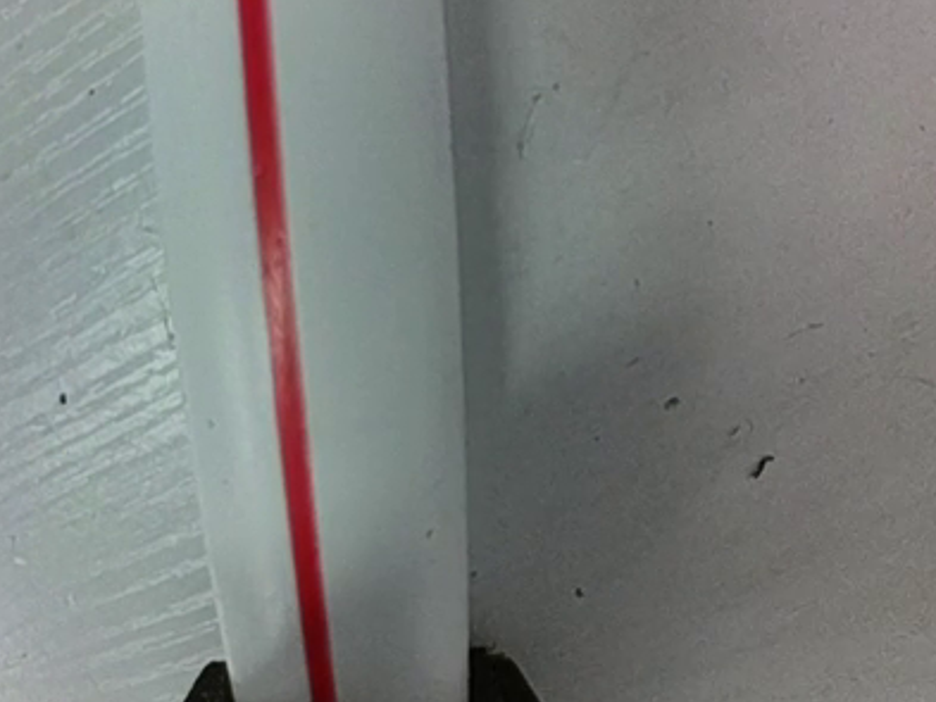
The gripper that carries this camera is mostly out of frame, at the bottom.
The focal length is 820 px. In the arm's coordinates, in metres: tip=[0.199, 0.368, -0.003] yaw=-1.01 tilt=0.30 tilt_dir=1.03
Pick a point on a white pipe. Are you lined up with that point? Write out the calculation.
White pipe: pixel (301, 127)
Going straight down, the gripper lands at: (372, 694)
Gap right in the image ≈ -0.005 m
Gap up in the image ≈ 0.068 m
Image right, in the arm's axes = (cos(yaw), sin(yaw)) = (cos(-1.01), sin(-1.01)) = (0.532, -0.847)
Image up, in the arm's axes = (-sin(yaw), cos(yaw)) = (0.847, 0.532)
Move = gap right * image right + gap up * image up = -0.005 * (0.532, -0.847) + 0.068 * (0.847, 0.532) = (0.055, 0.040) m
Goal = tip + move = (0.199, 0.368) + (0.055, 0.040) = (0.254, 0.408) m
Length of the move = sqrt(0.055^2 + 0.040^2) = 0.068 m
Lined up (within 0.02 m)? 0.068 >= 0.02, so no
